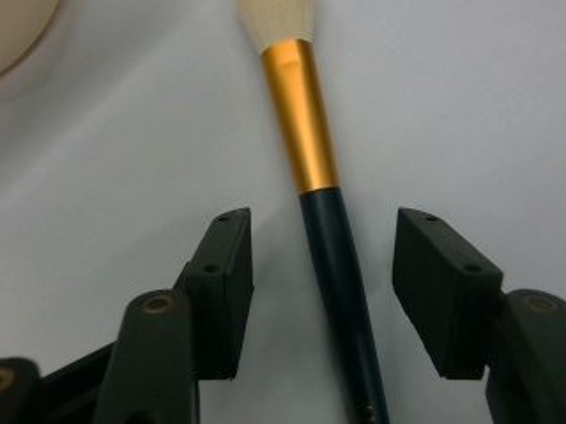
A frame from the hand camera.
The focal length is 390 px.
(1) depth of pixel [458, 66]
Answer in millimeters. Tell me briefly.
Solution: In camera coordinates, pixel [458, 66] has a depth of 123 mm.
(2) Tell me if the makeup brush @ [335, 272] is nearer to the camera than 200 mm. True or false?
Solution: true
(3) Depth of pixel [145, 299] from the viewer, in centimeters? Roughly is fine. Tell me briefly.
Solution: Along the camera's viewing axis, pixel [145, 299] is 7 cm out.
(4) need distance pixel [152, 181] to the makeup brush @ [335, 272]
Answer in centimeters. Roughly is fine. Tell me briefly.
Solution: Pixel [152, 181] and the makeup brush @ [335, 272] sit about 6 cm from each other.
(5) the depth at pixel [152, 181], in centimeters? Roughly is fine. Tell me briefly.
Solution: In camera coordinates, pixel [152, 181] has a depth of 12 cm.
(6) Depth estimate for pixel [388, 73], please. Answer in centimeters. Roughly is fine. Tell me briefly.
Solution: In this image, the depth of pixel [388, 73] is roughly 12 cm.
